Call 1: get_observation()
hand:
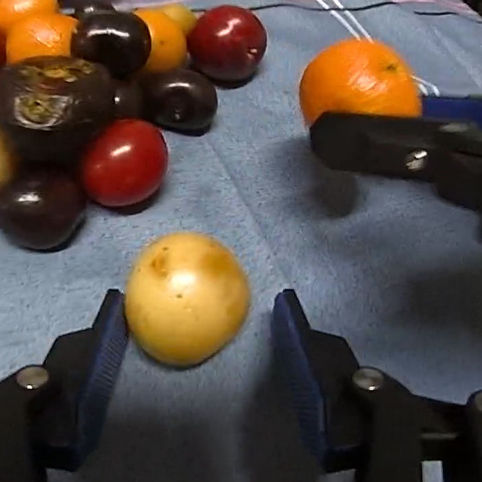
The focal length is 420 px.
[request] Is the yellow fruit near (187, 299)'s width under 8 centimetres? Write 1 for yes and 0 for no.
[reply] 1
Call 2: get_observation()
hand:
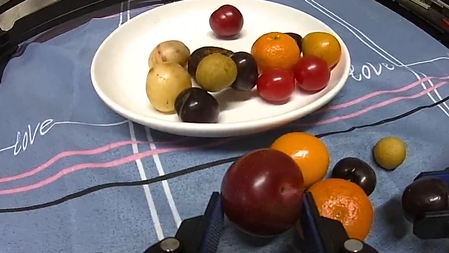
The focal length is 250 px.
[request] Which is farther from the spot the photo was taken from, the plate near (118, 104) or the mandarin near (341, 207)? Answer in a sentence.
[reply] The plate is the farther one.
